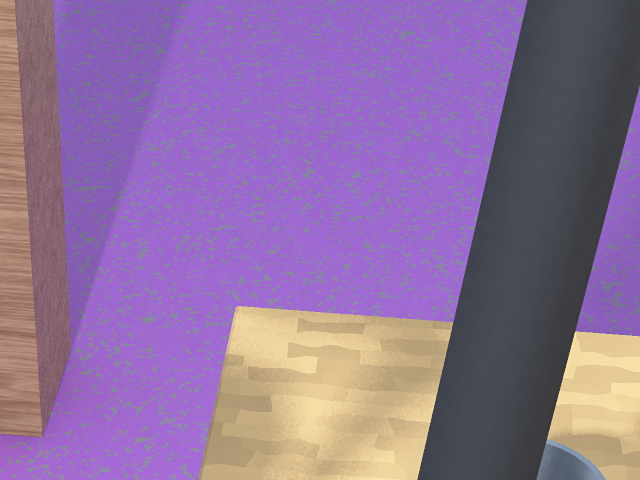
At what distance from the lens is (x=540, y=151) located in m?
0.645

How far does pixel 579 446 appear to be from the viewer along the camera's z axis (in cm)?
109.5

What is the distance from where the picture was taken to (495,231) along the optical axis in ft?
2.181

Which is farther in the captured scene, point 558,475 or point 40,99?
point 40,99

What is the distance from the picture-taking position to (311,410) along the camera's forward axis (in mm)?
1115

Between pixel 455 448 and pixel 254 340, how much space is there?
472 millimetres

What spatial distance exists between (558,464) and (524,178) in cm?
30.6

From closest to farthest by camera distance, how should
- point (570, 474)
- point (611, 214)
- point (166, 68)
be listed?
point (570, 474) → point (611, 214) → point (166, 68)

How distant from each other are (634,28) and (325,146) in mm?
2491

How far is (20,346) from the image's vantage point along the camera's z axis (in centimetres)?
245.9

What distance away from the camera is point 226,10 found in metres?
3.464

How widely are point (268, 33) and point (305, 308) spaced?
76.2 cm

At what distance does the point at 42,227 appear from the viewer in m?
2.440

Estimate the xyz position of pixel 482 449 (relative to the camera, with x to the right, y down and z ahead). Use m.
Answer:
(0.054, 0.069, 0.695)

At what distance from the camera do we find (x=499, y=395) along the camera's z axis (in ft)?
2.247

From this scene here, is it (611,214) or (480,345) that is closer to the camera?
(480,345)

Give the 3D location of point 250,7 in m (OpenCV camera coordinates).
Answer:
(-0.115, -0.385, 3.475)

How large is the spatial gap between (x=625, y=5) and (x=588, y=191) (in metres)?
0.063

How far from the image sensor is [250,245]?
9.490 ft

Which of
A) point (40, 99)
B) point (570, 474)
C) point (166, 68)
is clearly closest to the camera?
point (570, 474)

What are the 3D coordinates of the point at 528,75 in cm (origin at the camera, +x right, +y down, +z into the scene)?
(6.4, -5.0, 64.0)

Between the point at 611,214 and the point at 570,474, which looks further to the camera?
the point at 611,214

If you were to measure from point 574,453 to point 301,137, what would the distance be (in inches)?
87.75
